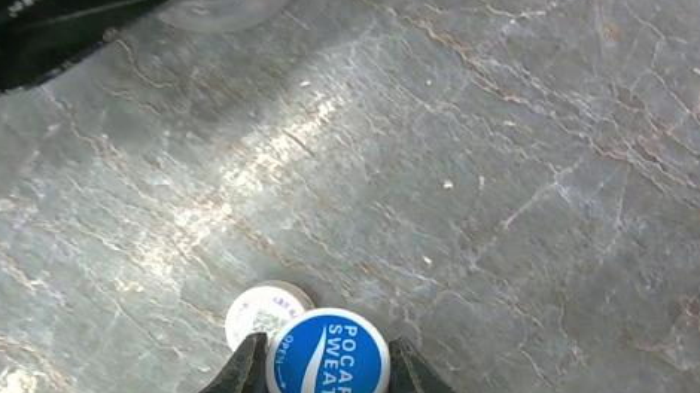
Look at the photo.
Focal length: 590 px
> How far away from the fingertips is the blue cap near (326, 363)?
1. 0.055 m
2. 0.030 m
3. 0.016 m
3
